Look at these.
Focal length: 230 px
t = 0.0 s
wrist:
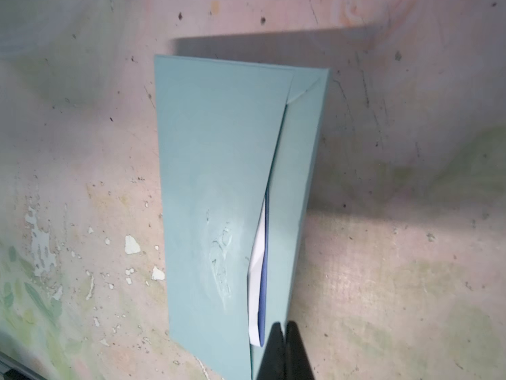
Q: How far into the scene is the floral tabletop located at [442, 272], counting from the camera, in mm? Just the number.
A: 111
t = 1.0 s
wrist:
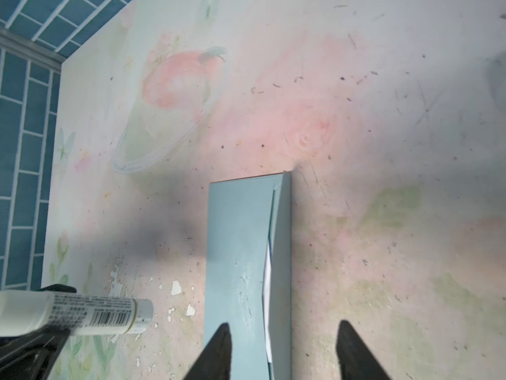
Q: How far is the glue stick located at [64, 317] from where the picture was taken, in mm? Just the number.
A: 158
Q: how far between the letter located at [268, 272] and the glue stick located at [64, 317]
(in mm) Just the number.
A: 143
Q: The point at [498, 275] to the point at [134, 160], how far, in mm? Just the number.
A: 448
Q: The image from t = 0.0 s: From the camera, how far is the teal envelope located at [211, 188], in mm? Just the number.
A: 141
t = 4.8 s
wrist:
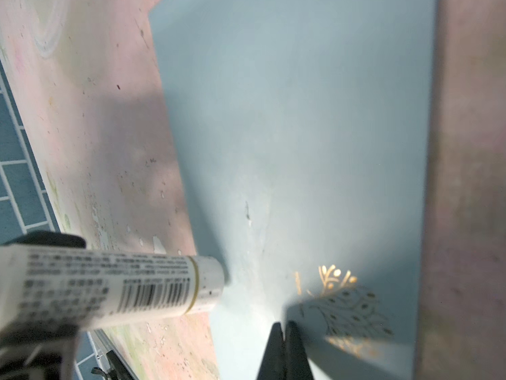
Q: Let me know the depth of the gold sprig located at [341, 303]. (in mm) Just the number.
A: 71
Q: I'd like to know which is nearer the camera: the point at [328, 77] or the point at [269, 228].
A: point at [328, 77]
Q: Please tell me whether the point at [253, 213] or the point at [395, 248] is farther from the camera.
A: point at [253, 213]
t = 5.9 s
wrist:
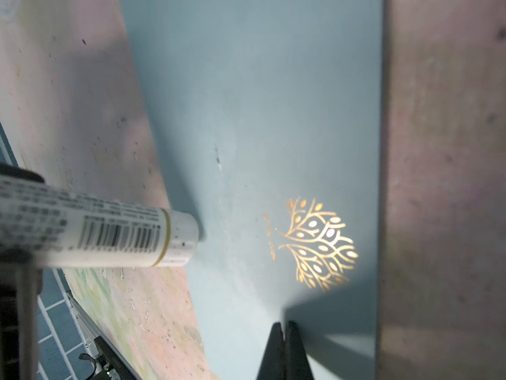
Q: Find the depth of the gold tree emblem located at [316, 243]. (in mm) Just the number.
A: 73
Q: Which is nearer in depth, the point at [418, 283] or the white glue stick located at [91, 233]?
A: point at [418, 283]
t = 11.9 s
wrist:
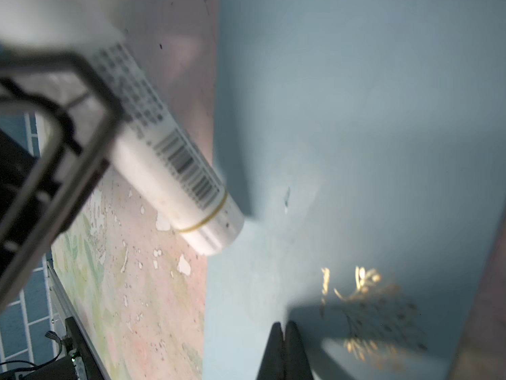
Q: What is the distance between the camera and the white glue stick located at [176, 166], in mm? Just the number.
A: 77
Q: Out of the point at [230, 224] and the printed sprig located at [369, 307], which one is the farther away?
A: point at [230, 224]
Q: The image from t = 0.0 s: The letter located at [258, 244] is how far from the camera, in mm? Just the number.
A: 127
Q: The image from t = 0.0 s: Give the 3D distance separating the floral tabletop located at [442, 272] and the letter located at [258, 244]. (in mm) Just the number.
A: 103
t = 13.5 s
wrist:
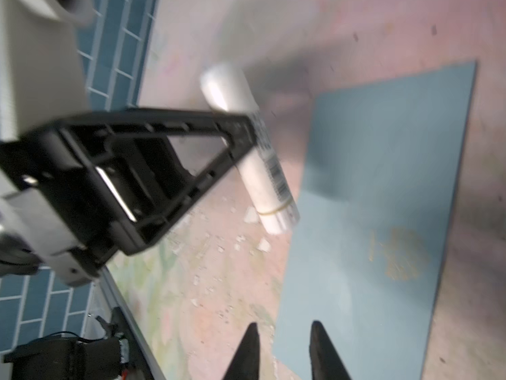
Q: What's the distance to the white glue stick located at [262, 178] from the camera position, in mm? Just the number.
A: 131
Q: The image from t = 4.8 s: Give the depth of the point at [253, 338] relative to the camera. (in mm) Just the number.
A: 113
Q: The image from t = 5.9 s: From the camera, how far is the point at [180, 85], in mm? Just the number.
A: 98
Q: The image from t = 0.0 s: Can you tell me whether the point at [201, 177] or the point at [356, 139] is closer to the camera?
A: point at [356, 139]
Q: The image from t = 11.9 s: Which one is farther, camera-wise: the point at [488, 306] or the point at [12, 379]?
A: point at [12, 379]
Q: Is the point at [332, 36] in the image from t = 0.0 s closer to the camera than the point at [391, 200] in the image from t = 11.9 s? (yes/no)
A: No
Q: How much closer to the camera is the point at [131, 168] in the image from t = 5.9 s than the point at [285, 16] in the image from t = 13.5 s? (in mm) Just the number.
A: 94
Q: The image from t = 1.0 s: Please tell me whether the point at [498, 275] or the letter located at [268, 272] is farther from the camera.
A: letter located at [268, 272]
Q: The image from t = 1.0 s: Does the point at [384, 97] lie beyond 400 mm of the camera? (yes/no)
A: No
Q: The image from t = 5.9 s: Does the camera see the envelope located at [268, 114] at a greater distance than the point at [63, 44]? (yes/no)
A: No
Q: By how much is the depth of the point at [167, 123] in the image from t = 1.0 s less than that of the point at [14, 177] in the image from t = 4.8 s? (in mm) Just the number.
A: 184
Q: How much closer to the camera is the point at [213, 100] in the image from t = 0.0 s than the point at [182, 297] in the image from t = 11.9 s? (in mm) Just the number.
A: 27
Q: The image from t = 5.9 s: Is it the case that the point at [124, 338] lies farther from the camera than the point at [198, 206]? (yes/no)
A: Yes
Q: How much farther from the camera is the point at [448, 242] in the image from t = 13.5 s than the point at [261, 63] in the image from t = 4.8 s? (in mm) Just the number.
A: 42
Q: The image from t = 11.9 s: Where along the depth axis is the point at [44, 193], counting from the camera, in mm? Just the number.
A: 68
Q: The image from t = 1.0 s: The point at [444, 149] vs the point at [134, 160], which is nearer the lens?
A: point at [444, 149]
